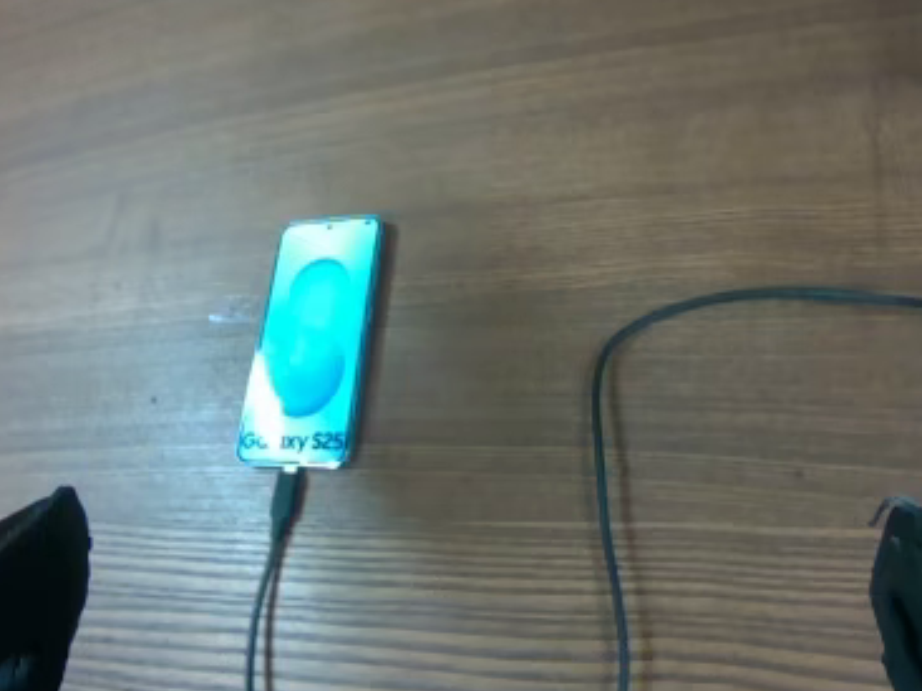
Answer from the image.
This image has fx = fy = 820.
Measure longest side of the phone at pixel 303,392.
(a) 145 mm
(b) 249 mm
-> a
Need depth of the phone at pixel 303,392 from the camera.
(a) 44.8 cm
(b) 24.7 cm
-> a
